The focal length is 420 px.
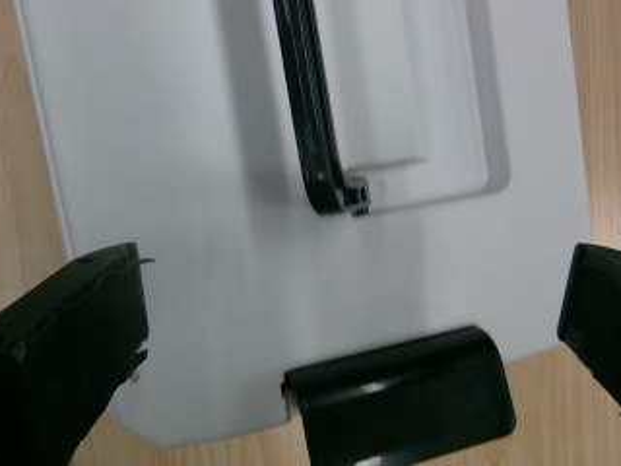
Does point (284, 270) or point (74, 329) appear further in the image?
point (284, 270)

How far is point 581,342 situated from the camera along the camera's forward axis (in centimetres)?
8.5

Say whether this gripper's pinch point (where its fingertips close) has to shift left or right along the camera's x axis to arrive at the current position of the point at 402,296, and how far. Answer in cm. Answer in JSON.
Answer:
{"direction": "right", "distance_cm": 1.9}

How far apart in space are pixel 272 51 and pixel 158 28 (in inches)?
1.29

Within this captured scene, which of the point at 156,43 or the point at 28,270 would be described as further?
the point at 28,270

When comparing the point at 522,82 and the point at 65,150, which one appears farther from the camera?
the point at 522,82

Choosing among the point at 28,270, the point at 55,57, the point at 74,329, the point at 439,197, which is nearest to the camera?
the point at 74,329

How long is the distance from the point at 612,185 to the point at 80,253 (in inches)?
14.48

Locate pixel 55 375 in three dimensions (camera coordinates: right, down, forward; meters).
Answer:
(-0.038, 0.021, 0.062)

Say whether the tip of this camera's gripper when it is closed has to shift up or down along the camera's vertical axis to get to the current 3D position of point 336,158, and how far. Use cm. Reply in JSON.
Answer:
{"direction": "up", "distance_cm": 2.9}

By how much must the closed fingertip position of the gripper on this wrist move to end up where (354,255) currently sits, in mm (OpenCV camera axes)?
(3, 1, 22)

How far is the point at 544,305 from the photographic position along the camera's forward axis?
0.486ft

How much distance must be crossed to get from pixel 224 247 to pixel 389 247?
0.05m

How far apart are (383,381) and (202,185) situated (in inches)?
3.12

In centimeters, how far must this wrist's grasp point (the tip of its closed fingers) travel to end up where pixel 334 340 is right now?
3.5

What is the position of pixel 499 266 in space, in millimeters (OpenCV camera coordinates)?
(65, 12, 144)

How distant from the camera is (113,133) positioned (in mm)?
119

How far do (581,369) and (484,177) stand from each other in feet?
0.88

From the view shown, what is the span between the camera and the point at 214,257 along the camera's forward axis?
126 mm

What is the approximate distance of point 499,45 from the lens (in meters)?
0.14

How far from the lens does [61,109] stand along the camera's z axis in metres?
0.12

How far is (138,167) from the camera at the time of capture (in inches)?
4.75

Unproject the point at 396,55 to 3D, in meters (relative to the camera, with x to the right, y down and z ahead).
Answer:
(0.029, -0.059, 0.138)

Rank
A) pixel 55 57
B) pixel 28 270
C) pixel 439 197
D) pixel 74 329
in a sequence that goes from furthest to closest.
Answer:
pixel 28 270 → pixel 439 197 → pixel 55 57 → pixel 74 329

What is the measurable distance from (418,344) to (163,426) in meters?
0.08

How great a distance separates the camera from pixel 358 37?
135mm

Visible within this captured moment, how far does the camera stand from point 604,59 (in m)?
0.32
